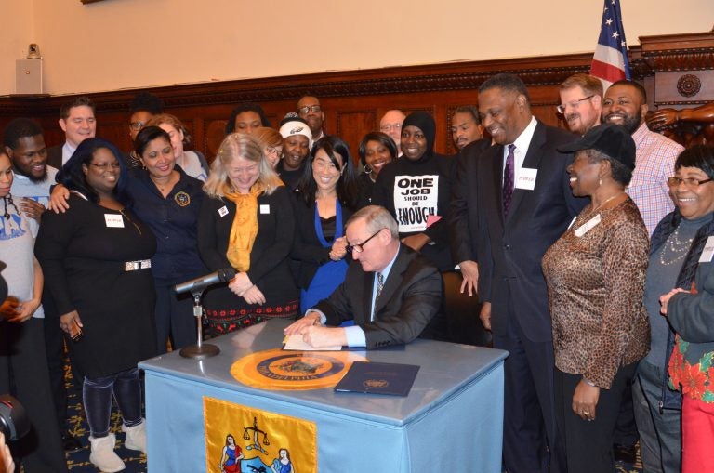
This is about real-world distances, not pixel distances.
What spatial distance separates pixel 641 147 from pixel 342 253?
1.66m

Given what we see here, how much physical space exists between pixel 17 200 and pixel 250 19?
4.81 metres

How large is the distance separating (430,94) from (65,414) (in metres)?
4.18

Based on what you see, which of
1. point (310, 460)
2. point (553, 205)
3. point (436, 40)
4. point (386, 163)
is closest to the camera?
point (310, 460)

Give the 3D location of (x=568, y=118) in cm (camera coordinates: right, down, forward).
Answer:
(124, -69, 396)

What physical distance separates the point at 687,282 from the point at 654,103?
2.80 metres

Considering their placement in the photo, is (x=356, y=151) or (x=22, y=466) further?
(x=356, y=151)

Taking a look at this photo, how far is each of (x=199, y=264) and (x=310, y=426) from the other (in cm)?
195

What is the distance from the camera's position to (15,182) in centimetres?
379

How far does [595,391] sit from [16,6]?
9407mm

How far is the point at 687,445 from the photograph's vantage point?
239cm

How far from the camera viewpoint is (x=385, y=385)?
2279 mm

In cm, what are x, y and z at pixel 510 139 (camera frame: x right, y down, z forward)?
(69, -44, 304)

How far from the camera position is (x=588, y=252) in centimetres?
252

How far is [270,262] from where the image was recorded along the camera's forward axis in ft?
12.0

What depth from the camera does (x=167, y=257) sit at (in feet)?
12.8

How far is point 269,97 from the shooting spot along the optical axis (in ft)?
23.9

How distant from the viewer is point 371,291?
304cm

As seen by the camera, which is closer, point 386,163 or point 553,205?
point 553,205

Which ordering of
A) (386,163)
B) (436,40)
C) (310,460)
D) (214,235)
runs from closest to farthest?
1. (310,460)
2. (214,235)
3. (386,163)
4. (436,40)

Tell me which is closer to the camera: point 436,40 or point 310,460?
point 310,460

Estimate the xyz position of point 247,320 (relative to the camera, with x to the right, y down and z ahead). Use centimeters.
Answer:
(-59, 45, 364)

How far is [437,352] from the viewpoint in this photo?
2.67 meters
